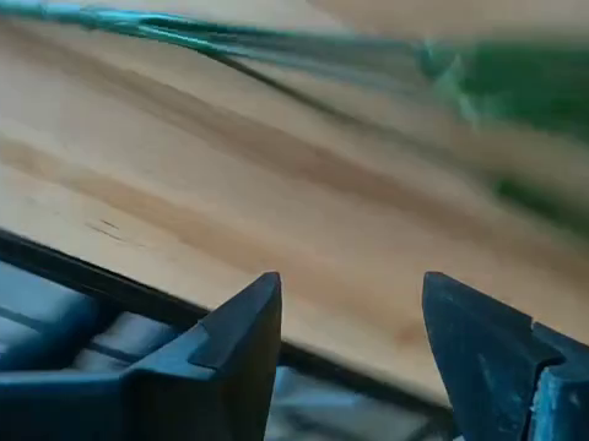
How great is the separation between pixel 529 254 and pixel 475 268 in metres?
0.019

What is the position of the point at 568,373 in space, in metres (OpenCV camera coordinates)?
(0.039, 0.022, 0.054)

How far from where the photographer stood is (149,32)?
123 millimetres

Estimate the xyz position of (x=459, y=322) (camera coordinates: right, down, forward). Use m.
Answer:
(0.035, 0.022, 0.081)

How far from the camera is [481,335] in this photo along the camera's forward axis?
0.072m

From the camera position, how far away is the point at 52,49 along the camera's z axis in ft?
0.439

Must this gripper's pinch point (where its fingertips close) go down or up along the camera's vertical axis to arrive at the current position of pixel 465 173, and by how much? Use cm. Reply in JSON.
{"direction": "up", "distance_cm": 3.4}

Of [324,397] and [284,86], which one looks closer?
[284,86]

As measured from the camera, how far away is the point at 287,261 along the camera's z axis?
16.2 centimetres

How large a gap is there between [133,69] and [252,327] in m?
0.100

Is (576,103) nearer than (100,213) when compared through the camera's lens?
Yes

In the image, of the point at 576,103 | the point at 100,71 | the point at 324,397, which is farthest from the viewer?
the point at 324,397

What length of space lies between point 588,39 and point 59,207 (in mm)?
194

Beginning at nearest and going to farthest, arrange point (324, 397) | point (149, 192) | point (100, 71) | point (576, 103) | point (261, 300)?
point (261, 300)
point (576, 103)
point (100, 71)
point (149, 192)
point (324, 397)

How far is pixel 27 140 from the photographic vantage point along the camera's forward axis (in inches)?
6.15

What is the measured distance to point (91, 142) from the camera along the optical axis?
15.0cm

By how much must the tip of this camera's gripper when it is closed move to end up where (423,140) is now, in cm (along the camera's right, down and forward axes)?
(2.2, -4.4, 1.4)

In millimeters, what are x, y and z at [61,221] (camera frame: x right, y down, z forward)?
(-99, 0, 176)

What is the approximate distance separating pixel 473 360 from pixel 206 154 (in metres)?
0.107

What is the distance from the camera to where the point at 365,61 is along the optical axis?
0.113m

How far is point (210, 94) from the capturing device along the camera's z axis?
0.426 ft

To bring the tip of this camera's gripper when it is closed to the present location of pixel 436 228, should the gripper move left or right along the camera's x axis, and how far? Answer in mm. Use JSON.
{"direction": "right", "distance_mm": 32}

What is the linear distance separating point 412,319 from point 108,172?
0.444ft

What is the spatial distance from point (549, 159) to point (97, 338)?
217mm

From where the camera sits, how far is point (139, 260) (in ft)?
0.589

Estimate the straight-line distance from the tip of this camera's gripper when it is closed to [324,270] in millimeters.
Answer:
52

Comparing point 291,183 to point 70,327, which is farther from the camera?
point 70,327
